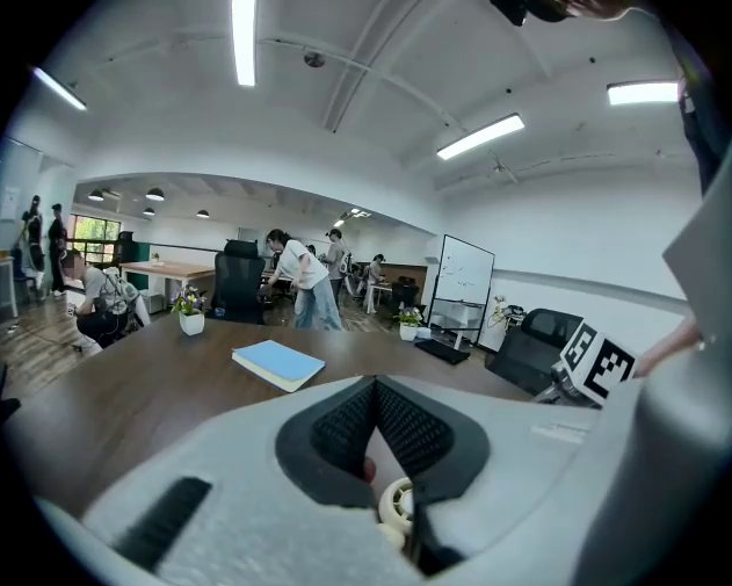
1. Which one is farther, camera-wise: point column 366, row 291 or point column 448, row 156?
(A) point column 366, row 291
(B) point column 448, row 156
A
2. Could you estimate how far point column 314, row 165 is from the camera?
(A) 8.1 feet
(B) 15.8 feet
A
3. If you measured straight from point column 314, row 165 to point column 366, row 291 with a ruler, what would you get?
(A) 49.5 feet
(B) 11.0 feet
(C) 23.4 feet
B
